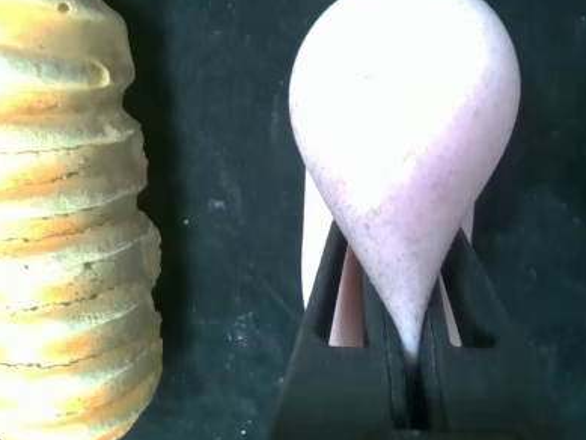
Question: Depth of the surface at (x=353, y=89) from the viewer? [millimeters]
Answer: about 81 mm

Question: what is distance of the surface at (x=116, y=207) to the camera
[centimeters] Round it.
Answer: about 13 cm

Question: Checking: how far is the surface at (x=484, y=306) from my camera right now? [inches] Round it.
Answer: about 3 in

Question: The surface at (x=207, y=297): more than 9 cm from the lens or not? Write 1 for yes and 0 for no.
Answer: 1

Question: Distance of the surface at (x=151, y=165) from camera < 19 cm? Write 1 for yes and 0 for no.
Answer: 1

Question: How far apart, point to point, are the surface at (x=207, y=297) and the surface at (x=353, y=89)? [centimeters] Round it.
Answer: about 10 cm

